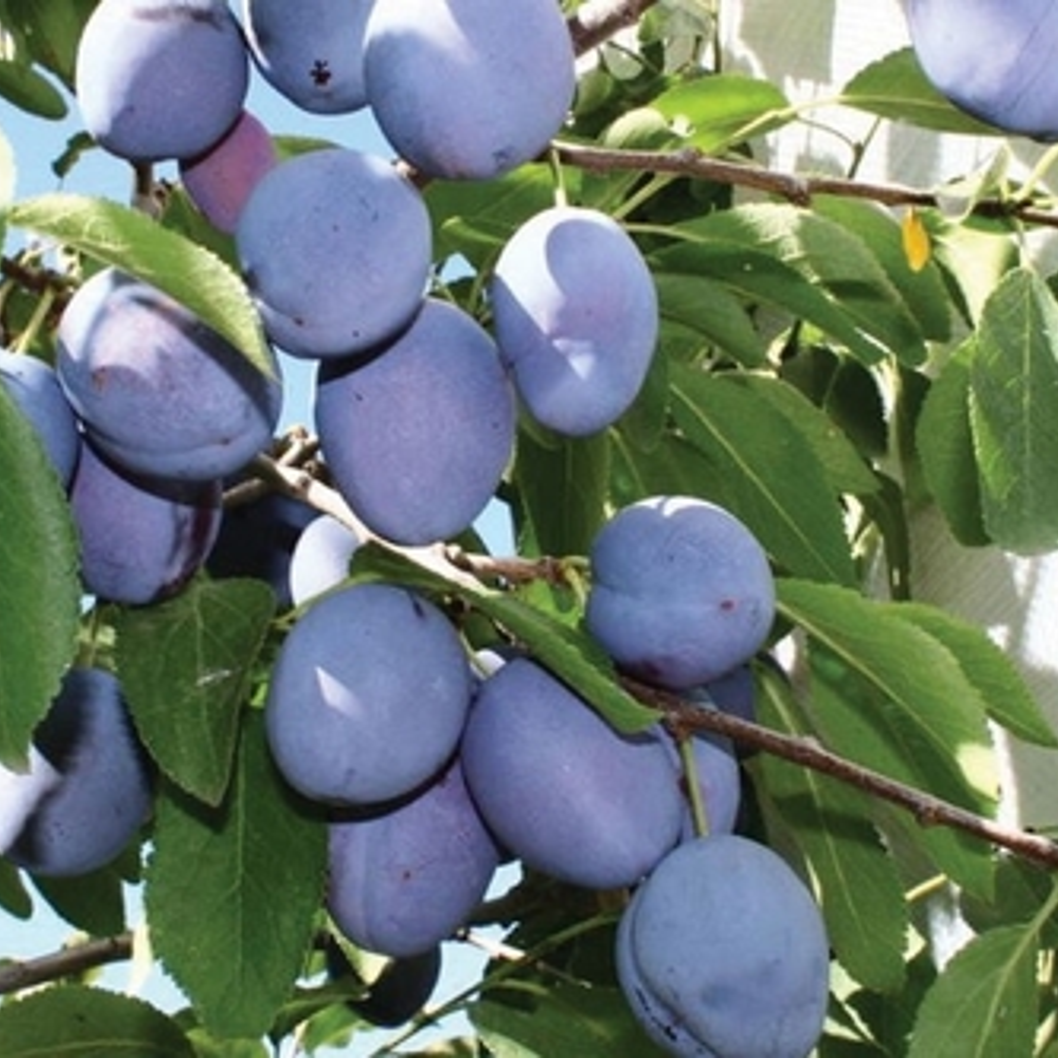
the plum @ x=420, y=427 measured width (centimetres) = 4
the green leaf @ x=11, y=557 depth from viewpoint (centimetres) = 66
